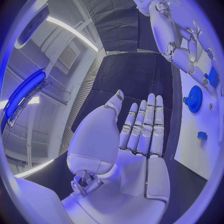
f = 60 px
### ok so the point at column 61, row 134 and the point at column 81, row 115, which one is further away from the camera in this shot
Between the point at column 81, row 115 and the point at column 61, row 134, the one that lies farther from the camera is the point at column 61, row 134.

### Compute the depth of the point at column 134, row 76 in camera coordinates.
By my estimate, the point at column 134, row 76 is 82.8 centimeters from the camera.

### Quick check: how far is the point at column 70, row 112 from the point at column 61, row 134?
The real-world distance between the point at column 70, row 112 and the point at column 61, row 134 is approximately 58.3 centimeters.

### Say the depth of the point at column 80, row 67.
The point at column 80, row 67 sits 156.0 centimeters from the camera.

### Is the point at column 117, row 82 or is the point at column 131, row 101 the farther one from the camera?
Between the point at column 117, row 82 and the point at column 131, row 101, the more distant from the lens is the point at column 117, row 82.

### What distance separates the point at column 70, row 112 from the camera?
The camera sees the point at column 70, row 112 at a depth of 138.1 centimeters.

